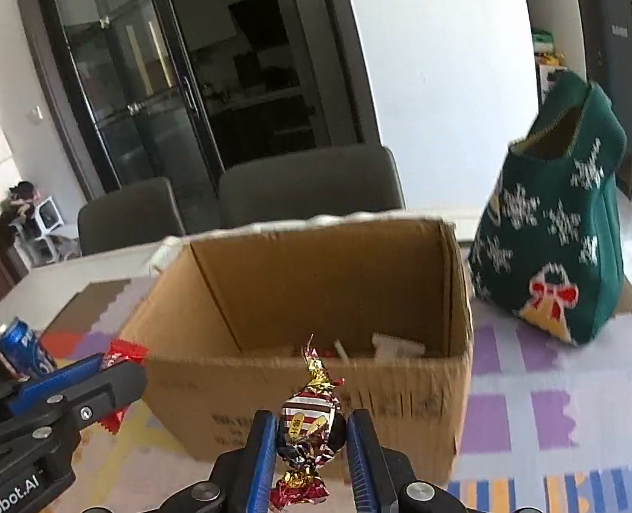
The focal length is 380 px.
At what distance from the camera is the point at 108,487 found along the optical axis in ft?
0.928

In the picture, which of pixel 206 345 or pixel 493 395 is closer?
pixel 493 395

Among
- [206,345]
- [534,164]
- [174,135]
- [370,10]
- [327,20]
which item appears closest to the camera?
[534,164]

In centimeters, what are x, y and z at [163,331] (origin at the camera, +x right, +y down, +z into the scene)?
(-12.7, 6.0, 28.9)

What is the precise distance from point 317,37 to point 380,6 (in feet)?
1.151

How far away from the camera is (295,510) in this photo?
244 mm

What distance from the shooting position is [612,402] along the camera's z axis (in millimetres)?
246

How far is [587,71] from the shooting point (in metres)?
2.344

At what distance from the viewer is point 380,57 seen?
116.5cm

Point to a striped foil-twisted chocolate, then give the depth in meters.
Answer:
(307, 425), 0.106 meters

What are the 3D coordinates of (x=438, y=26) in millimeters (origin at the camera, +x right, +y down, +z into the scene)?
(407, -804, 1057)

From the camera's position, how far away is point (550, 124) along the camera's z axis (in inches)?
11.47

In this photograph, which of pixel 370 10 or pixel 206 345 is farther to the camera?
pixel 370 10

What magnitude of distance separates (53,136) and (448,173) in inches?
77.16

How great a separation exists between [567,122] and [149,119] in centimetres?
176.7

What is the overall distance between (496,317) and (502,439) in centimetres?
15.3

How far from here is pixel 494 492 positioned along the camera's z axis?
219mm

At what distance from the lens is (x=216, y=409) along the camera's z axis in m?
0.226
